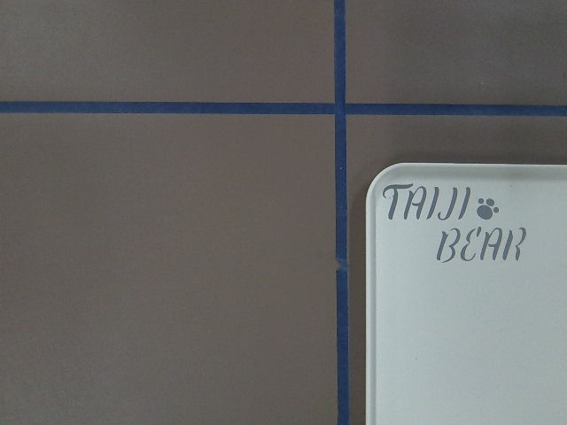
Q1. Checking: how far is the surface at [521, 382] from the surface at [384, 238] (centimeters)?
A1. 17.7 centimeters

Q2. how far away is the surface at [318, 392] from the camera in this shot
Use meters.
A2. 0.358 meters

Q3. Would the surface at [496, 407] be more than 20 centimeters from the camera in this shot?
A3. yes

